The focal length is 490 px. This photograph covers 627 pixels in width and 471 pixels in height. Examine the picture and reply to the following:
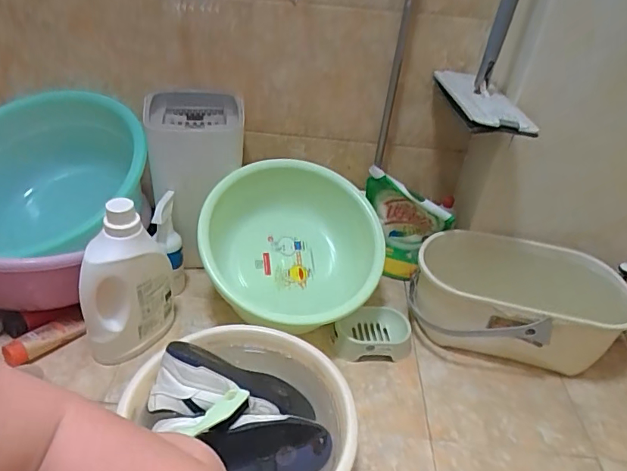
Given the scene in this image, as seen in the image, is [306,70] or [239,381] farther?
[306,70]

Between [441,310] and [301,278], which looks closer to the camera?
[441,310]

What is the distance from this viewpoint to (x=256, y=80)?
1092 mm

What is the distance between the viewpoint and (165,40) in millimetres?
999

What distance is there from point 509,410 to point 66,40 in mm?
1131

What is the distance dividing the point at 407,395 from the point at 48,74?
1.037 metres

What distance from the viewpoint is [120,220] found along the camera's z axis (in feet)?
2.637

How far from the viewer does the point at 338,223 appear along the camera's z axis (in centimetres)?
104.3

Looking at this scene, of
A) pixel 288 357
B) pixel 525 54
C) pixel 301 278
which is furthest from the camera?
pixel 301 278

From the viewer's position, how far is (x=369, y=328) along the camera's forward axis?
41.18 inches

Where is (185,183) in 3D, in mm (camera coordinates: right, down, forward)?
(-292, -117, 1094)

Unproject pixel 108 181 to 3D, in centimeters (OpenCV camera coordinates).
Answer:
(-45.7, -12.1, 106.8)

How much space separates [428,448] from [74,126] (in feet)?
3.032

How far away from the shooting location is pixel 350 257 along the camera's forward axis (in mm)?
1054

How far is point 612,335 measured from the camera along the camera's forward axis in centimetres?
90.4

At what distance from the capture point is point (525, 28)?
923 millimetres

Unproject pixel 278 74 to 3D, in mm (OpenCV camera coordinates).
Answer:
(-83, -374, 1136)

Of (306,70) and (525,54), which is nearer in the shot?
(525,54)

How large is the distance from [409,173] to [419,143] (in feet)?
0.352

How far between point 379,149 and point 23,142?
771mm

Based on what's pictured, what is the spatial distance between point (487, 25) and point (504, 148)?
24.2 cm

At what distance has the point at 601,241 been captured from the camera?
1.063m

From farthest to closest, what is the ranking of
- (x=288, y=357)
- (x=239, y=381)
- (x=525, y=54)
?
(x=525, y=54), (x=288, y=357), (x=239, y=381)
